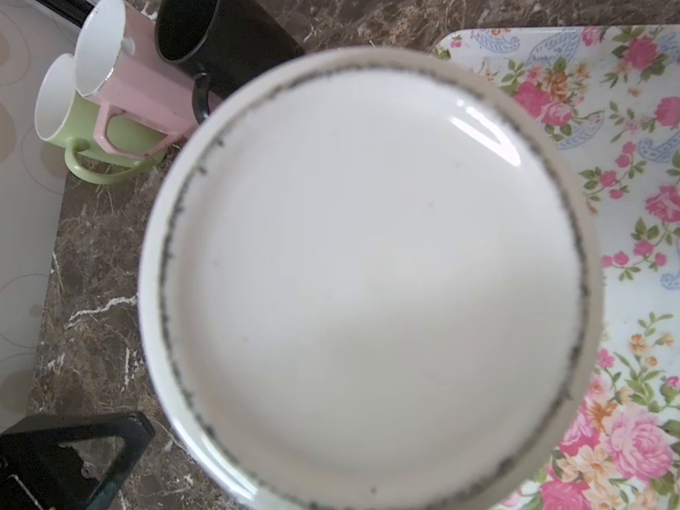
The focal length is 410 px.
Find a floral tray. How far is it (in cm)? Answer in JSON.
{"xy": [675, 111], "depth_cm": 22.9}
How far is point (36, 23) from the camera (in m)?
0.62
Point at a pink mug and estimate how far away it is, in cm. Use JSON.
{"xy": [128, 81], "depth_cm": 34.4}
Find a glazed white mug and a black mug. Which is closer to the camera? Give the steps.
Glazed white mug: pixel (396, 273), depth: about 6.5 cm
Black mug: pixel (219, 37), depth: about 30.6 cm
Comparison: 6.5 < 30.6
Closer to the camera: glazed white mug
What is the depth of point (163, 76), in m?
0.36
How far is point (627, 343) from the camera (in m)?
0.23
